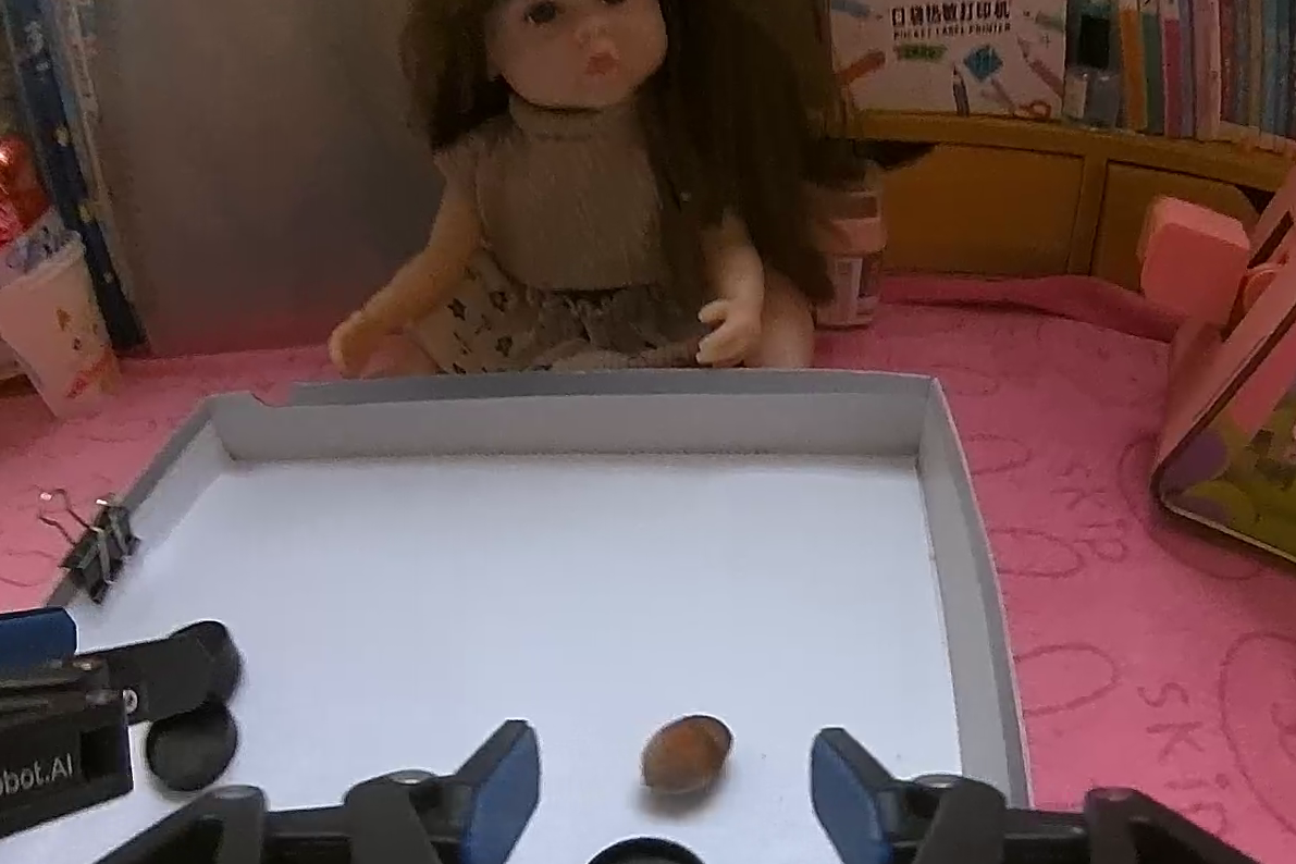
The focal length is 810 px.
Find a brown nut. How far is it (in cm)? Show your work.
Location: (684, 751)
Edge pixels: (640, 761), (731, 749)
Span in pixels = √((731 - 640)² + (761 - 749)²) = 92 px
True span ≈ 2.3 cm
Distance = focal length × true span / span in pixels = 810 × 2.3 / 92 = 20.2 cm
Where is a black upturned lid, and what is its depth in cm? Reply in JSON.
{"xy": [195, 742], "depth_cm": 21.1}
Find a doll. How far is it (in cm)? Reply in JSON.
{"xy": [584, 180], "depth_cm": 30.0}
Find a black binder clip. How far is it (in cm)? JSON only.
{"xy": [100, 550], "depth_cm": 24.5}
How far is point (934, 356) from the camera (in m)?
0.35
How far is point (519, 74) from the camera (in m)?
0.27
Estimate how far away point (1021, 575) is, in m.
0.25
